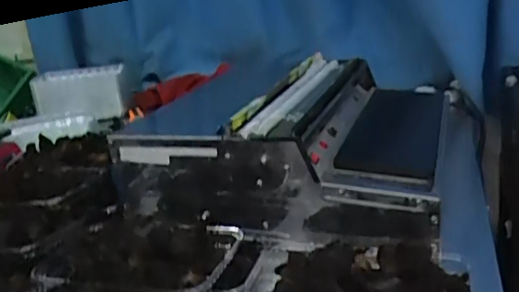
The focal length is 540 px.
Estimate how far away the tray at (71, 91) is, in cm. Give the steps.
Endpoints: (33, 99), (120, 89)
Actual size ≈ 22.3 cm
Size in pixels = √((120 − 33)² + (99 − 89)²) = 88 px
Distance from the camera = focal length × actual size / size in pixels = 540 × 22.3 / 88 = 136.8 cm
